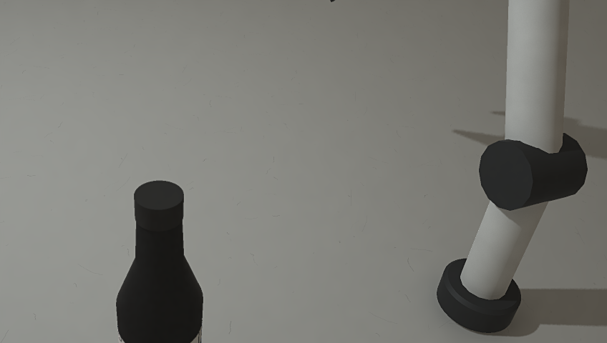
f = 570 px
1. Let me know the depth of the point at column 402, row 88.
The camera depth at the point at column 402, row 88 is 108.8 centimetres.
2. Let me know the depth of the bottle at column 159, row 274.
The camera depth at the bottle at column 159, row 274 is 36.8 centimetres.
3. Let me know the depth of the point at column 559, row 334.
The camera depth at the point at column 559, row 334 is 61.4 centimetres.
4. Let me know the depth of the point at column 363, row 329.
The camera depth at the point at column 363, row 329 is 58.3 centimetres.
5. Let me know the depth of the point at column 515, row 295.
The camera depth at the point at column 515, row 295 is 60.4 centimetres.
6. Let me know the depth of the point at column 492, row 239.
The camera depth at the point at column 492, row 239 is 55.8 centimetres.
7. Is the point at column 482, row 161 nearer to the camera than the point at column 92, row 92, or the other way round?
Between the point at column 92, row 92 and the point at column 482, row 161, the one that comes first in depth is the point at column 482, row 161.
